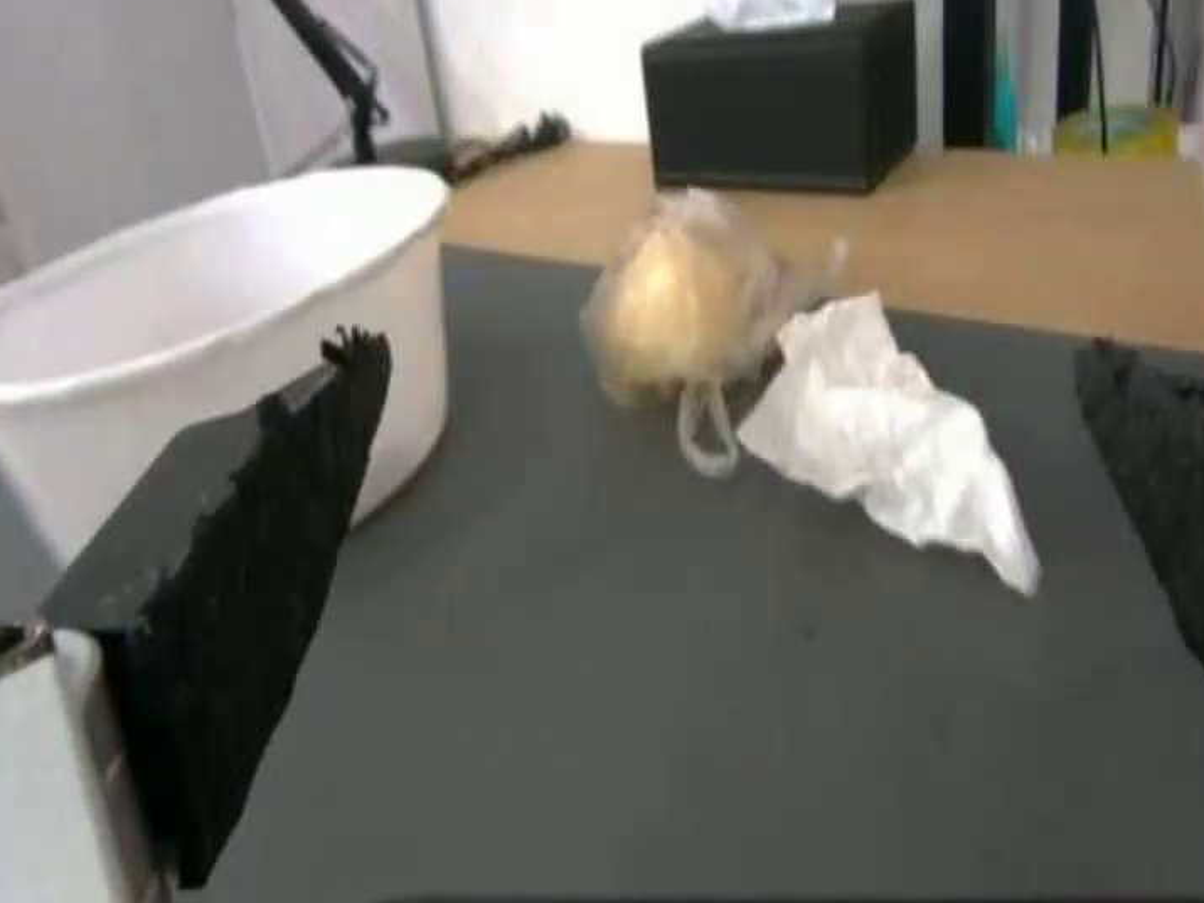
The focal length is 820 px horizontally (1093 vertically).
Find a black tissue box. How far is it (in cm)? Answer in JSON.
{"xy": [809, 108], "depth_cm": 63.9}
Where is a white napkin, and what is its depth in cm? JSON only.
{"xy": [854, 425], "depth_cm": 33.5}
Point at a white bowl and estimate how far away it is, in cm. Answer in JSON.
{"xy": [332, 240], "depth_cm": 49.0}
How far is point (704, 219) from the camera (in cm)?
41.1
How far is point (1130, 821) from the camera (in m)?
0.21
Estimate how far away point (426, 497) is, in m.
0.38
